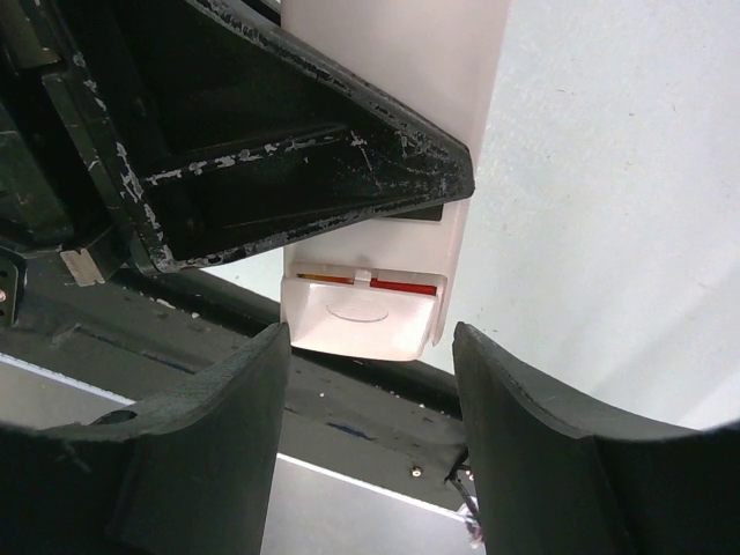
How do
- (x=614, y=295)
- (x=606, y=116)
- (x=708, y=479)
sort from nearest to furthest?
(x=708, y=479)
(x=606, y=116)
(x=614, y=295)

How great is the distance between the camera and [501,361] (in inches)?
4.21

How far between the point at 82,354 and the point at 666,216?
0.479 m

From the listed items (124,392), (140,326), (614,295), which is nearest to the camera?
(614,295)

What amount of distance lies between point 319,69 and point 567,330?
1.076 feet

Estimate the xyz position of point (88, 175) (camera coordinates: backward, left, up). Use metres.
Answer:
(-0.103, 0.066, 0.024)

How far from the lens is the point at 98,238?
102mm

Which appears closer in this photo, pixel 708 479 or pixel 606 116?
pixel 708 479

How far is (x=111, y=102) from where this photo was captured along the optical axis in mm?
93

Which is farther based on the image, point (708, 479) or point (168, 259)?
point (168, 259)

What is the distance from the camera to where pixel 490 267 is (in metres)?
0.343

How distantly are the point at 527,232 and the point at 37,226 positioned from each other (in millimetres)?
295

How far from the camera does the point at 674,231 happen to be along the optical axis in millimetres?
323

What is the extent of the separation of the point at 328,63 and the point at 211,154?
0.035m

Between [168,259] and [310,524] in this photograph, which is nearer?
[168,259]

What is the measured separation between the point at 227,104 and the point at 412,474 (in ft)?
1.395

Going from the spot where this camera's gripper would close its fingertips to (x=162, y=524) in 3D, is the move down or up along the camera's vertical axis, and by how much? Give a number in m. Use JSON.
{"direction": "down", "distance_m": 0.019}

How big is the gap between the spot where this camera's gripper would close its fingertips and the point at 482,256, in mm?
209

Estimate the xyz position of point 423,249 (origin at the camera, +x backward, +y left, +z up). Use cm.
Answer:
(-13.5, -1.5, 0.9)

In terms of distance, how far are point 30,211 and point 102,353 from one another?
33.8 cm

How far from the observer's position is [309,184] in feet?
0.380

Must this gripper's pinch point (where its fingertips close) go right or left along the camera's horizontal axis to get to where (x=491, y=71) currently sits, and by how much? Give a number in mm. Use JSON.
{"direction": "right", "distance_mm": 30}

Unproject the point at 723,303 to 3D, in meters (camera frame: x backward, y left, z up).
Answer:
(-0.350, -0.273, -0.018)

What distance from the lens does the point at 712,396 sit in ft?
1.300

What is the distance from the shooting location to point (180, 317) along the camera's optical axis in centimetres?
37.0

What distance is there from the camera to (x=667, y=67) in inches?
10.72

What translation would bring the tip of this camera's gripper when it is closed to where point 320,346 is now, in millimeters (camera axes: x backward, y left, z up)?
(-4, 17, -5)
